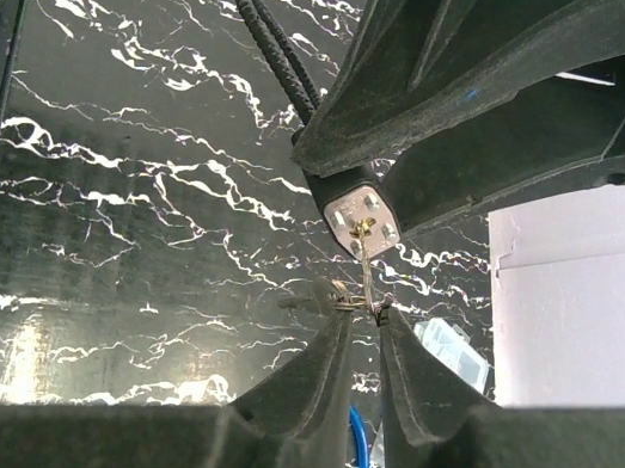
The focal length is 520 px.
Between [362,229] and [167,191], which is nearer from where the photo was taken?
[362,229]

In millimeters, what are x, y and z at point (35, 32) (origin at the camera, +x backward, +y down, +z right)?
(-462, -167, -229)

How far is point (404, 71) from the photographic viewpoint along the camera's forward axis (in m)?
0.14

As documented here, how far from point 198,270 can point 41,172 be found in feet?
0.51

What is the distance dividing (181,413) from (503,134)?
14.1 cm

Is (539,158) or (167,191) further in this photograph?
(167,191)

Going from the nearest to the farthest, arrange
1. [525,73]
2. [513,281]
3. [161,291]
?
[525,73] → [161,291] → [513,281]

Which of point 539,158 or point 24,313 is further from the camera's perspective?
point 24,313

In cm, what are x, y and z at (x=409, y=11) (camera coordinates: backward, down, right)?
(-14.0, -6.0, 2.7)

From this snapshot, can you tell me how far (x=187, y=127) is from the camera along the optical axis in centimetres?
53.6

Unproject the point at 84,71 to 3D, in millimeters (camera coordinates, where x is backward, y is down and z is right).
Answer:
(-481, -143, -198)

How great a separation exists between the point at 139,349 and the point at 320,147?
37.8 centimetres

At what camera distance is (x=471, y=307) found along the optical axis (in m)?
0.79

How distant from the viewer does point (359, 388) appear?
24.14 inches

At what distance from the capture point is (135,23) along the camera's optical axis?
0.52 metres

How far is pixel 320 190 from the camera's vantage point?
142 millimetres

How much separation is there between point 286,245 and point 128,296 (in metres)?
0.18

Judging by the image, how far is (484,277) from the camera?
833 millimetres

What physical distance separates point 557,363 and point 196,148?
1.991 ft

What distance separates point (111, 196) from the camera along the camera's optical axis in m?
0.47

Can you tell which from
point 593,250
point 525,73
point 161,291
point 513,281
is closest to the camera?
point 525,73

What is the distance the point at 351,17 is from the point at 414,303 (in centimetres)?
41.1

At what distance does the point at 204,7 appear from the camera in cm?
57.6
